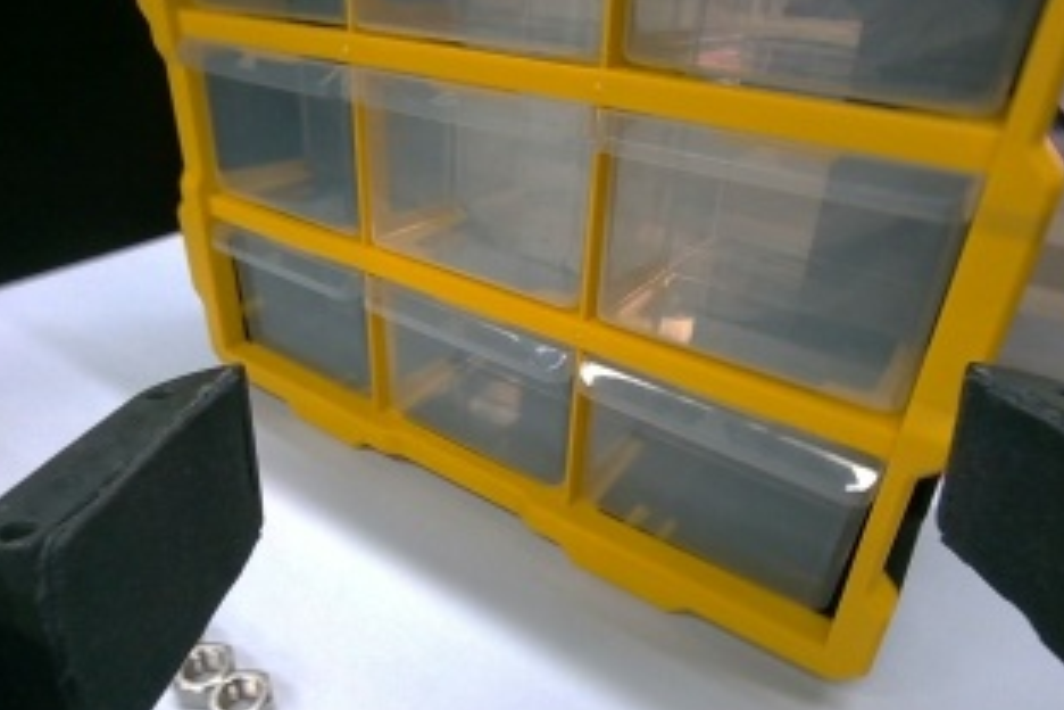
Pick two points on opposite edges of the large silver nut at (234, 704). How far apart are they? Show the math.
True size: about 2.3 cm
Edge pixels: (209, 704), (274, 704)
Apparent size = 274 - 209 = 65 px
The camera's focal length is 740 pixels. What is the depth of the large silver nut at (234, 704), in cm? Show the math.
Distance from the camera = focal length * true size / apparent size = 740 * 2.3 / 65 = 26.2 cm
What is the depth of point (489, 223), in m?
0.305
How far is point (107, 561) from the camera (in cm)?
6.5
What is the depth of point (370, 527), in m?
0.354
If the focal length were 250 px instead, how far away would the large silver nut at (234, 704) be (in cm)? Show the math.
Distance from the camera = focal length * true size / apparent size = 250 * 2.3 / 65 = 8.8 cm
